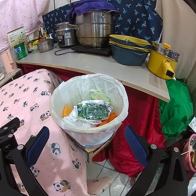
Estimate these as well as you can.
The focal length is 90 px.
teleop here, will the green foil snack packet at (94, 111) fit between the pads at 10 centimeters open? (Y/N) Y.
Depth comparison between the long kitchen counter at (101, 64) and the green foil snack packet at (94, 111): which is farther? long kitchen counter
